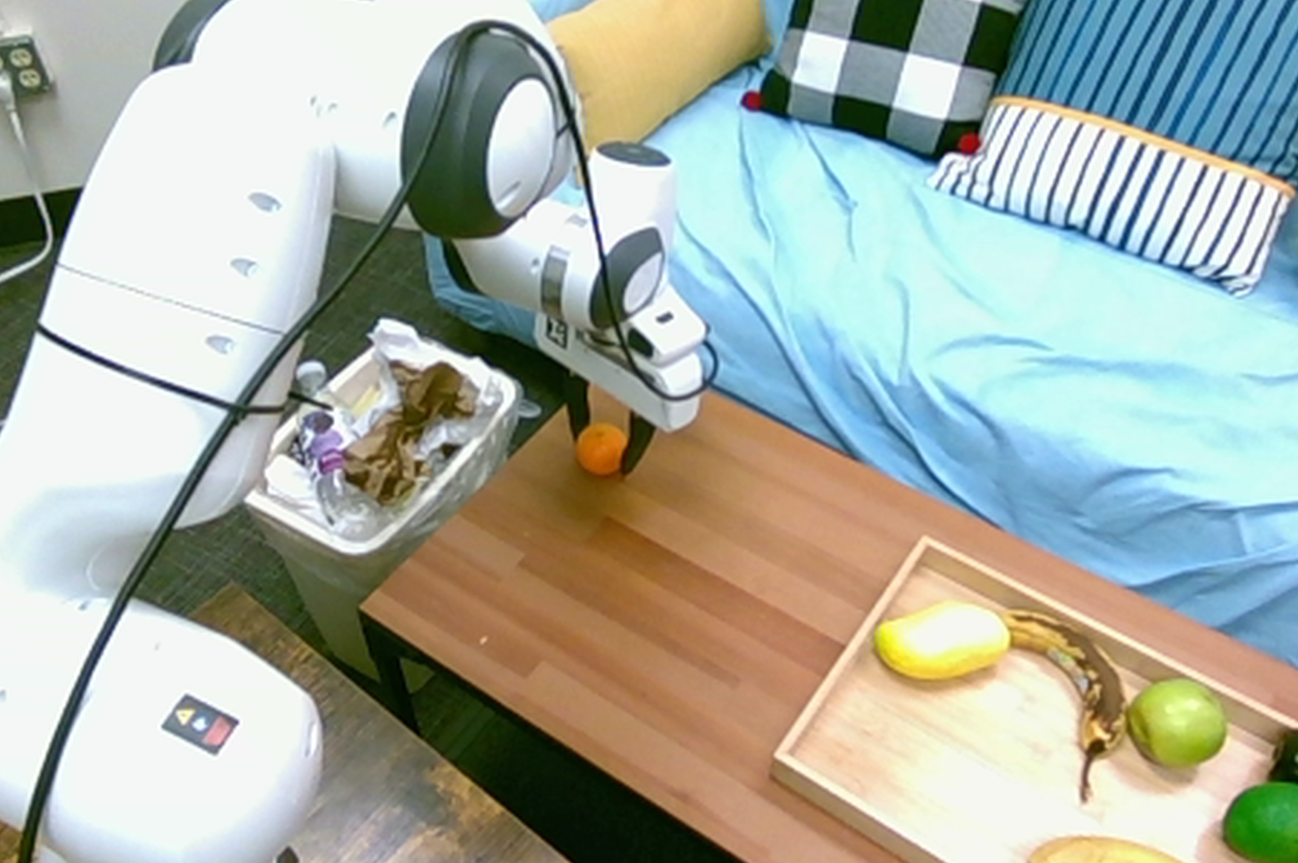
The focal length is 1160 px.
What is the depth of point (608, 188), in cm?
98.5
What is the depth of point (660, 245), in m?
0.994
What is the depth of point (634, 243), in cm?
96.6
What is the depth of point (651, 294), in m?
1.009
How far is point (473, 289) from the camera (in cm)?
100.5
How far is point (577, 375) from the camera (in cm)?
120.2
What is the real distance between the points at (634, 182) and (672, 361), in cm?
17.8
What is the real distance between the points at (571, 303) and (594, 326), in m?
0.030
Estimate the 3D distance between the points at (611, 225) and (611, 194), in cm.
3.3
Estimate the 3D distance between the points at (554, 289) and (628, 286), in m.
0.063
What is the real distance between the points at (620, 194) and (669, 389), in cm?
19.8
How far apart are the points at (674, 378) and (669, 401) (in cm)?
2.5
